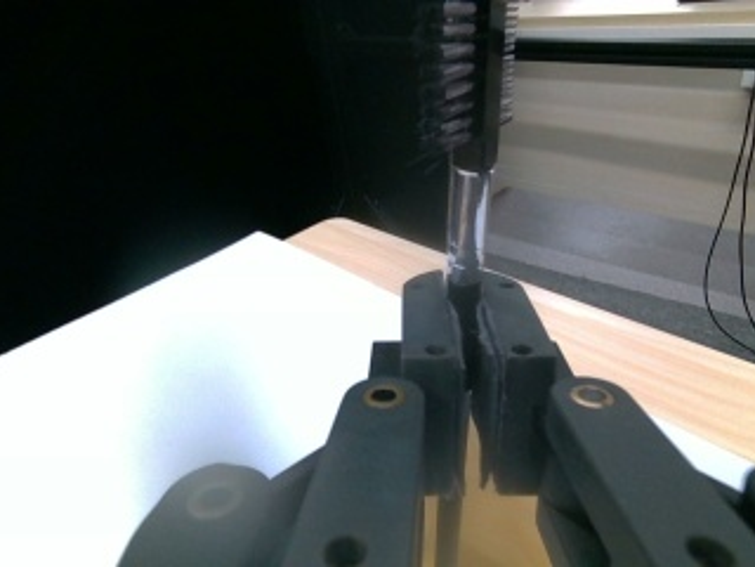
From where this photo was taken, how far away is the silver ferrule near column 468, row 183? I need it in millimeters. 89
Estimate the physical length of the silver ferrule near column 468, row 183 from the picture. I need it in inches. 0.8
